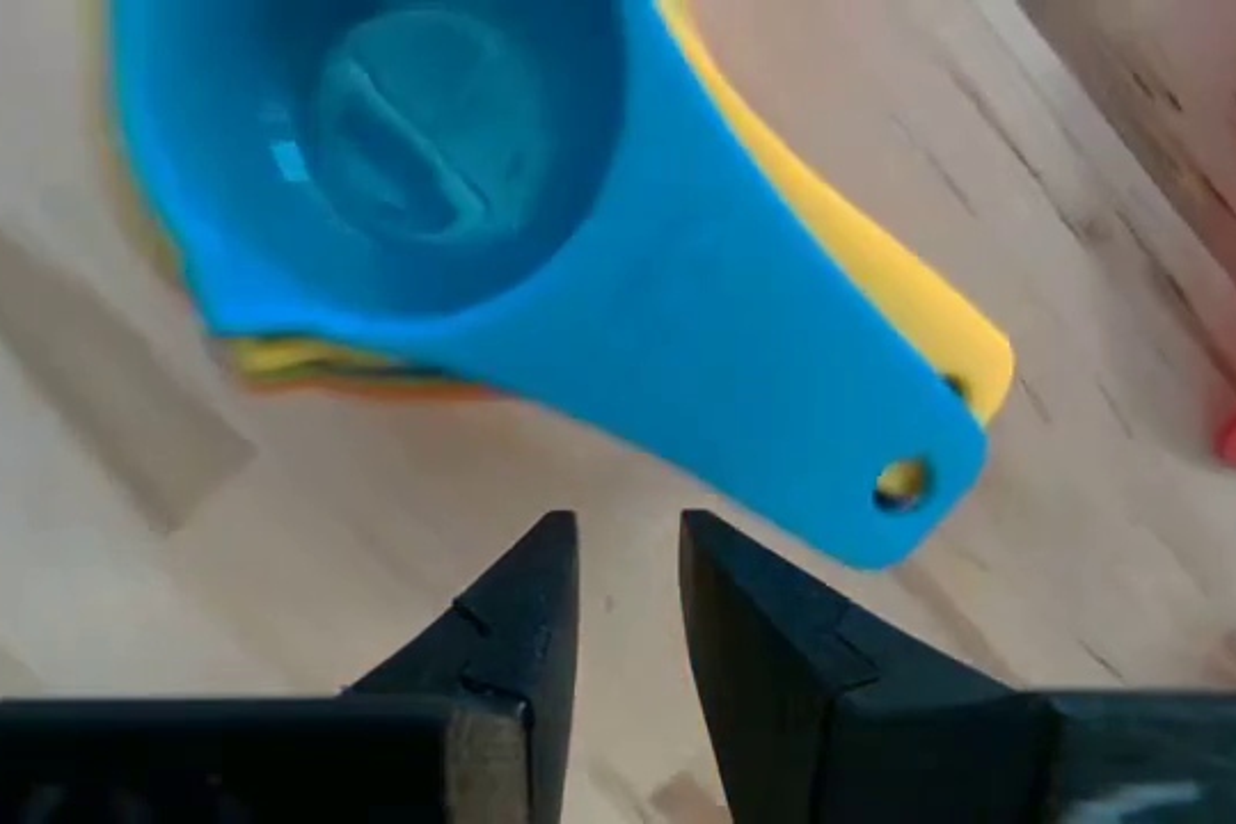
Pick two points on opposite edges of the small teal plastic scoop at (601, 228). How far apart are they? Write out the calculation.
Physical size ≈ 11.0 cm
Opposite edges: (116, 52), (901, 337)
Apparent size = sqrt((901 - 116)^2 + (337 - 52)^2) = 835 px
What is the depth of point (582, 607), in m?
0.17
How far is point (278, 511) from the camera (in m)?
0.17
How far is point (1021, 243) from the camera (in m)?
0.16
